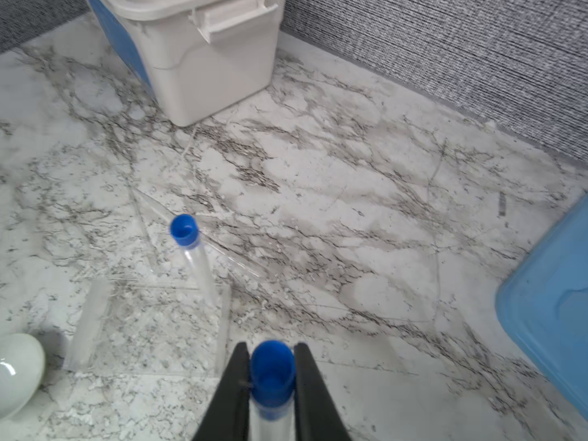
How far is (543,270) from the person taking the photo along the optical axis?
350 millimetres

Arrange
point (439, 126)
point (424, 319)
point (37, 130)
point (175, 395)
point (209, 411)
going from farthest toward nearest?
1. point (439, 126)
2. point (37, 130)
3. point (424, 319)
4. point (175, 395)
5. point (209, 411)

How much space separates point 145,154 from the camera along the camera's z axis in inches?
14.65

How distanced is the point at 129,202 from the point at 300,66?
37.4 centimetres

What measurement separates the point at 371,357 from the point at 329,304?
2.40 inches

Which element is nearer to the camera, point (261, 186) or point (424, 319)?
point (424, 319)

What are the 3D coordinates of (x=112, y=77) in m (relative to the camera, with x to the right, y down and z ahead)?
(-0.311, -0.230, 0.433)

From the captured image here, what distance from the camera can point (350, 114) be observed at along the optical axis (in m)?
0.459

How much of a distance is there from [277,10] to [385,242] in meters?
0.314

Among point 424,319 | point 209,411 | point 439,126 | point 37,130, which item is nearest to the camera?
point 209,411

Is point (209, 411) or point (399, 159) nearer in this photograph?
point (209, 411)

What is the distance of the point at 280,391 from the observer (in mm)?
85

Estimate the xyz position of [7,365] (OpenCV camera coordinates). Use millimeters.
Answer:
(-260, 123, 236)

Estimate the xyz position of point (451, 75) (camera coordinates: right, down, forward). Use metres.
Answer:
(0.280, -0.245, 0.502)

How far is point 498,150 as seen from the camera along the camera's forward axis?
1.508 ft

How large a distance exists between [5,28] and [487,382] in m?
0.911

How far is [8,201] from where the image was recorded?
12.39 inches

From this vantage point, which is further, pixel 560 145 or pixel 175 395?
pixel 560 145

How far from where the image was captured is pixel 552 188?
0.435 m

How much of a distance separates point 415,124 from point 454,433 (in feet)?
1.268

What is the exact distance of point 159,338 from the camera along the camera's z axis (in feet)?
0.904

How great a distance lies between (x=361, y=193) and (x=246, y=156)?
0.170 m

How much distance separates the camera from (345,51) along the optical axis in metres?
0.564
